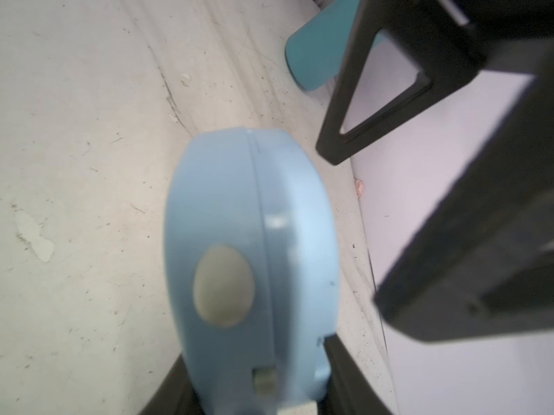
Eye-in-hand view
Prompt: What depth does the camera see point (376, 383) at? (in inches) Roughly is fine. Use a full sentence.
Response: In camera coordinates, point (376, 383) has a depth of 18 inches.

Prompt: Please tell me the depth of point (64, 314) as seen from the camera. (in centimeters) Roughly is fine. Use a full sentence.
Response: Point (64, 314) appears at a camera distance of 14 centimeters.

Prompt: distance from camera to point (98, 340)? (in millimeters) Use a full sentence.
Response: From the lens, point (98, 340) is about 154 millimeters away.

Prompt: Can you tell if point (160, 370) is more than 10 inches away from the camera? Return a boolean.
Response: False

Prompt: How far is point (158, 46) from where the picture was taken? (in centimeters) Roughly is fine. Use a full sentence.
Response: The z-distance from the camera to point (158, 46) is 23 centimeters.

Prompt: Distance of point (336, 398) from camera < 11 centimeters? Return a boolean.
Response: True

